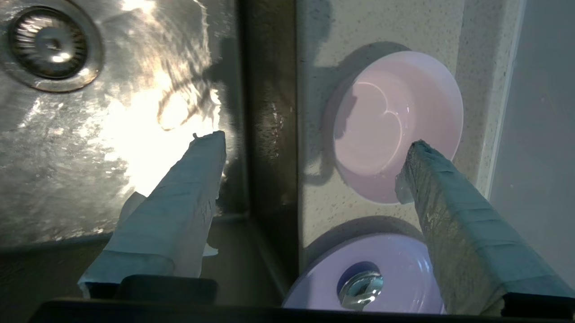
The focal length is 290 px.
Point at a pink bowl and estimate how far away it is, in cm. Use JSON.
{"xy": [398, 108], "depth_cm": 27.4}
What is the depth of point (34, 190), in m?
0.390
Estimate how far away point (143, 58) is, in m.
0.396
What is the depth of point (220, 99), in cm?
43.5
